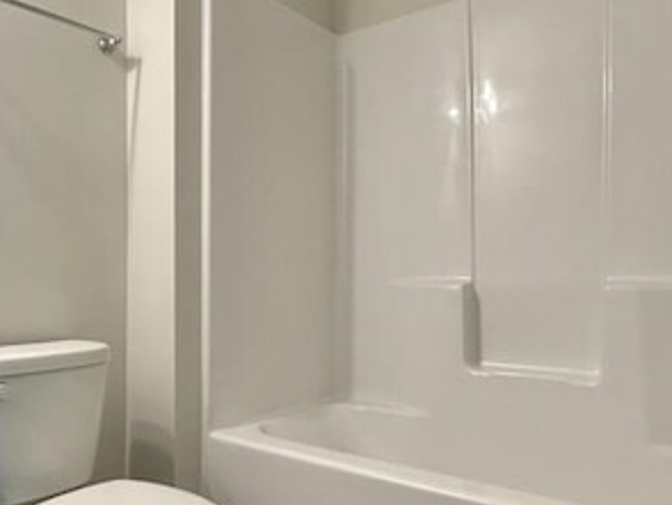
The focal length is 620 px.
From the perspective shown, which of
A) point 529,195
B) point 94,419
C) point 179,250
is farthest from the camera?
point 529,195

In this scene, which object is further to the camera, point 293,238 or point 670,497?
point 293,238

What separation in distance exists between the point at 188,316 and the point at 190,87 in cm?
68

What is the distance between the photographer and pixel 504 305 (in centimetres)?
215

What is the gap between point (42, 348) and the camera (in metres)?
1.36

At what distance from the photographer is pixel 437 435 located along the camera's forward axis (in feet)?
7.07

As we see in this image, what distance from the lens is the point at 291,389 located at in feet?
7.00

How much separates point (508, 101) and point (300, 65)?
71 centimetres

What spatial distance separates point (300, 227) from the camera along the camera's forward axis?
2.23m

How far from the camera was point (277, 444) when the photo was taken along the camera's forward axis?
1684mm

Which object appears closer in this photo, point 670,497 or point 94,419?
point 94,419

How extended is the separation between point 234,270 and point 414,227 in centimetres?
72

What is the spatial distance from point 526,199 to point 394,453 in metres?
0.95

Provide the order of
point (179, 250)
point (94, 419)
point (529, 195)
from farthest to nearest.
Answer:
point (529, 195) → point (179, 250) → point (94, 419)

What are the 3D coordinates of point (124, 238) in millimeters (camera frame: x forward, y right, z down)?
(1801, -656, -42)

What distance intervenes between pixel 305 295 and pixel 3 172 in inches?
44.3

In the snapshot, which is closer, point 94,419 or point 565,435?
point 94,419

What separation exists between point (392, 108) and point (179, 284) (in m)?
1.09

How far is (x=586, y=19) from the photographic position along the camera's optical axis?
2.05 metres

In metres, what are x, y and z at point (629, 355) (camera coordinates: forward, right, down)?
(1.93, 0.79, 0.29)

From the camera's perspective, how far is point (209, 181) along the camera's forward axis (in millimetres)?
1810

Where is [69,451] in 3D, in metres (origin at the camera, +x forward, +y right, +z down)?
(1.35, -0.63, 0.47)

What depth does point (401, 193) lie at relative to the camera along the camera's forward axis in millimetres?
2326
